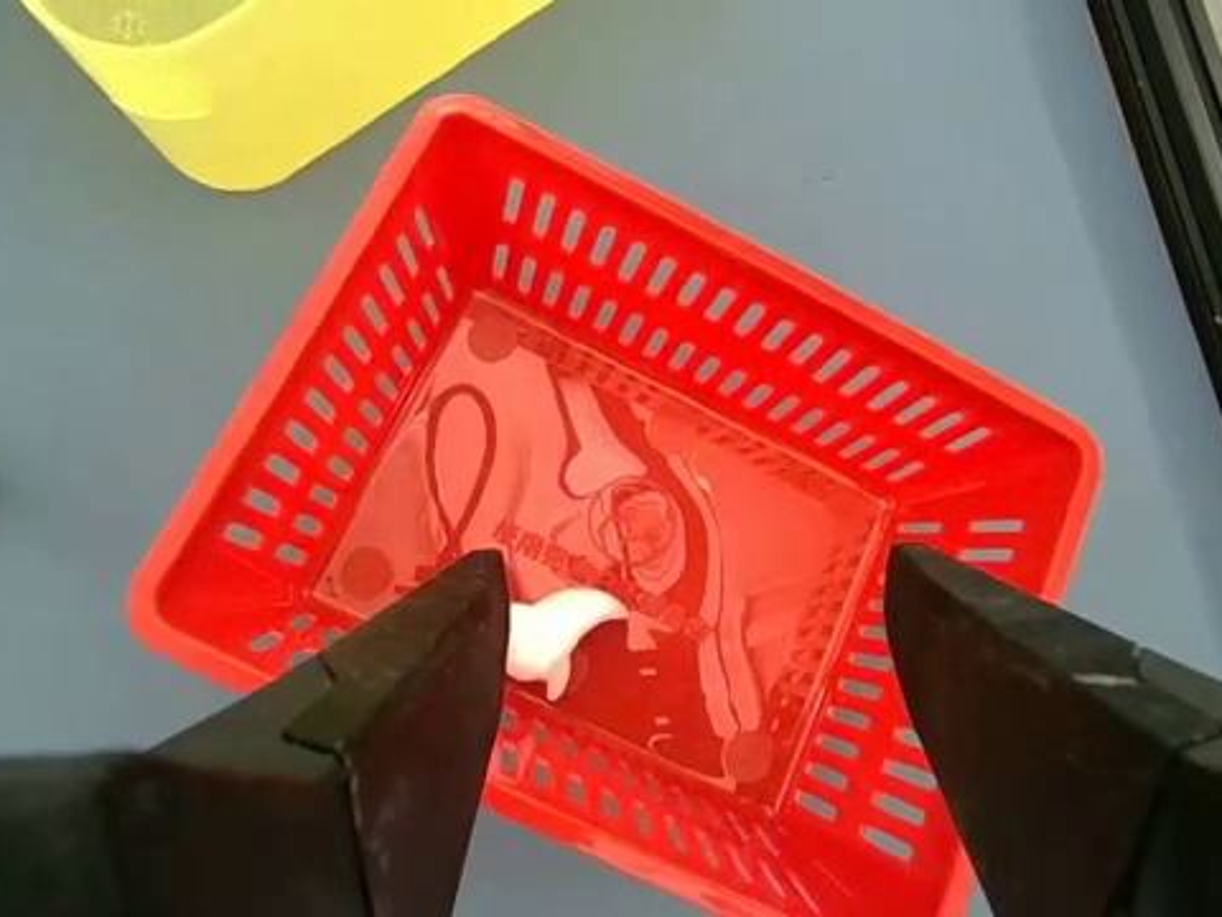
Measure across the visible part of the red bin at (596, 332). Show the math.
Physical size ≈ 11.3 cm
Edges: (509, 815), (793, 266)
Apparent size = √((793 − 509)² + (815 − 266)²) = 618 px
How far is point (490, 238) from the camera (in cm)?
18.5
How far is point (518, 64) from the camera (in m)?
0.225
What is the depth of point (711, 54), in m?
0.236
